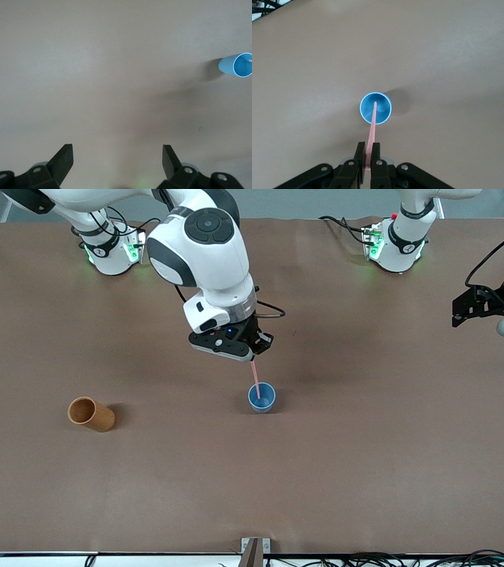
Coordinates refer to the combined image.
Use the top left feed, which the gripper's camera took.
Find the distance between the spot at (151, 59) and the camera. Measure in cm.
Roughly 59 centimetres from the viewpoint.
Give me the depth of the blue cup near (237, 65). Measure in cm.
Somewhere near 57 centimetres.
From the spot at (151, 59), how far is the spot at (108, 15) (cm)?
Close to 22 centimetres.
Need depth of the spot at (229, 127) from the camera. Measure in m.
0.65 metres from the camera.
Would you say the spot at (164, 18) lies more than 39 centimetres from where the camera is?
Yes.
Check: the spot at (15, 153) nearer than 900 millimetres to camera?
Yes.
